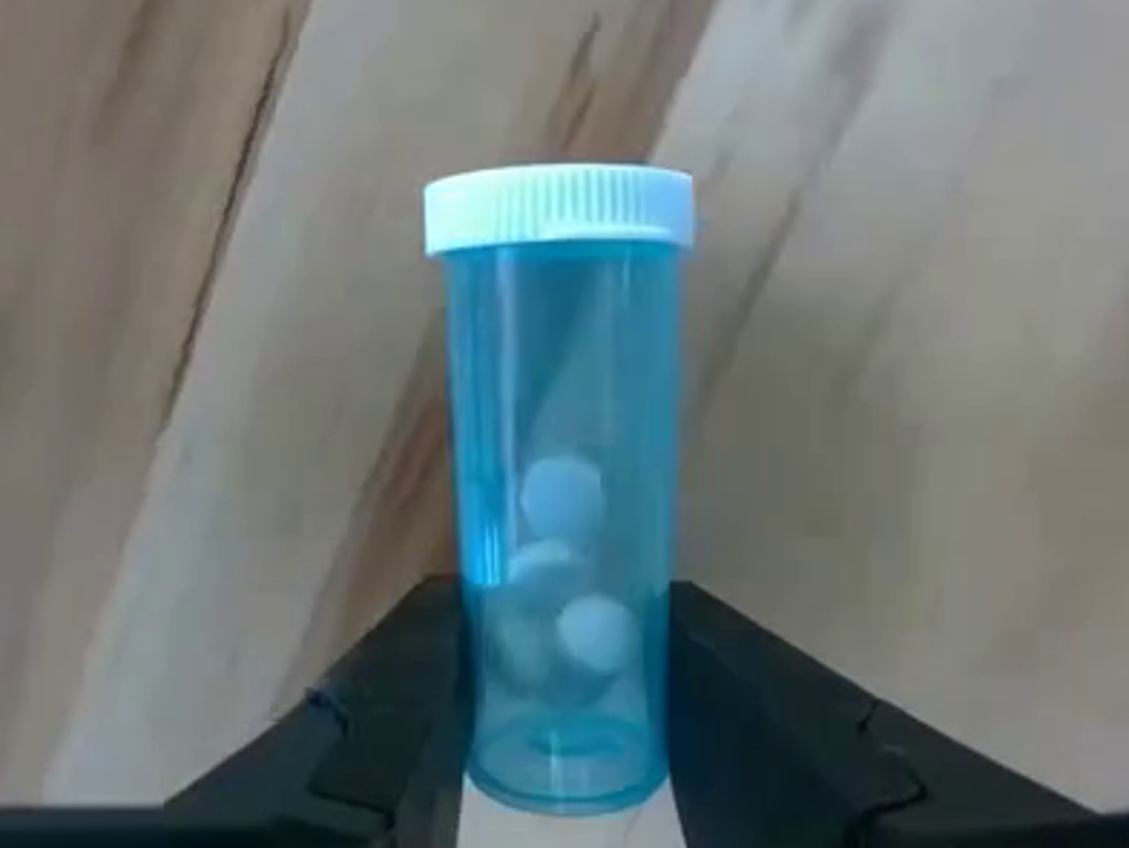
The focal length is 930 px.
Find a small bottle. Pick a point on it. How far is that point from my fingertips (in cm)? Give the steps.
Where the fingertips would meet: at (578, 627), depth ~ 11.0 cm
Small bottle: at (558, 240), depth ~ 8.5 cm
Ahead = object depth - fingertip depth = 8.5 - 11.0 = -2.5 cm
Right of the fingertips ~ -0.4 cm
Down from the fingertips ~ -4.0 cm
Straight-line distance = sqrt(ahead**2 + right**2 + down**2) = sqrt((-2.5)**2 + (-0.4)**2 + (-4.0)**2) = 4.7 cm
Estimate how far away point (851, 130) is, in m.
0.103
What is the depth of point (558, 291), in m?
0.088
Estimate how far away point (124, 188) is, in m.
0.118
